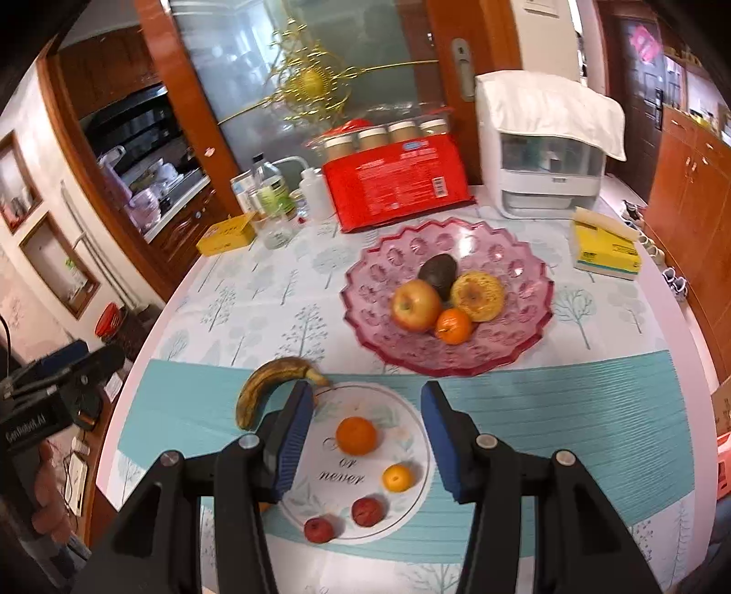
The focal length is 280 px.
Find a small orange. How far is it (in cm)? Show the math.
Position in the image: (453, 326)
Edges: (446, 343), (463, 310)
Apparent span = sqrt((463 - 446)^2 + (343 - 310)^2) = 37 px
True span: about 4.6 cm
Depth = focal length * true span / apparent span = 280 * 4.6 / 37 = 34.8 cm
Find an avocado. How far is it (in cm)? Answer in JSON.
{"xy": [439, 272], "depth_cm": 37.1}
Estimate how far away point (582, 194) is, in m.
0.385
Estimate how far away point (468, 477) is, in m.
0.067
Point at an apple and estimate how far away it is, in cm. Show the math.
Position in the image: (415, 305)
Edges: (403, 328), (428, 283)
Apparent span = sqrt((428 - 403)^2 + (328 - 283)^2) = 51 px
True span: about 6.3 cm
Depth = focal length * true span / apparent span = 280 * 6.3 / 51 = 34.6 cm
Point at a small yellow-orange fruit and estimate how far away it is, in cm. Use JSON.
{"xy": [398, 478], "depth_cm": 23.7}
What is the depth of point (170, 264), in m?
1.261
